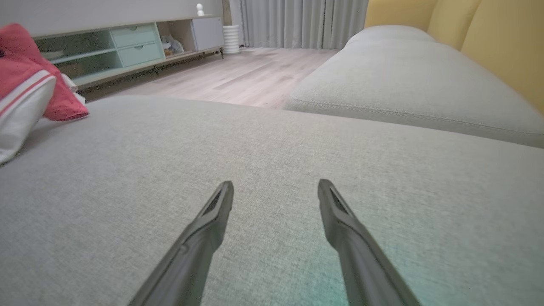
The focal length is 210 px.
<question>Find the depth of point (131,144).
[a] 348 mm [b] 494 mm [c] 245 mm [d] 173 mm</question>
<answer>c</answer>
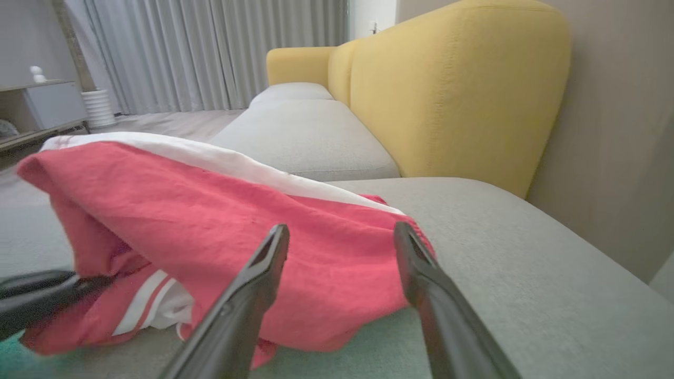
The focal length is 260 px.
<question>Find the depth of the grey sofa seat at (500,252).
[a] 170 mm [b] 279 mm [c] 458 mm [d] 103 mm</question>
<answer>b</answer>
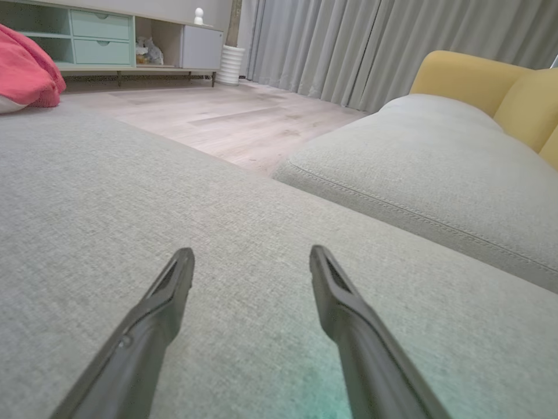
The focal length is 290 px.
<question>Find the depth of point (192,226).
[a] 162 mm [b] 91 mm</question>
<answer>a</answer>
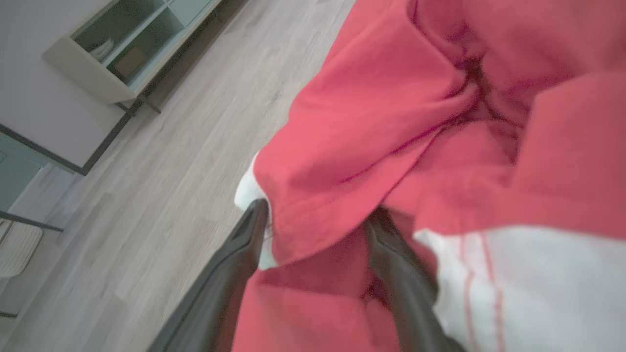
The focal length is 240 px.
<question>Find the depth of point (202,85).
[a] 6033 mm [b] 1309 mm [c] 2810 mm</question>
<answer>b</answer>
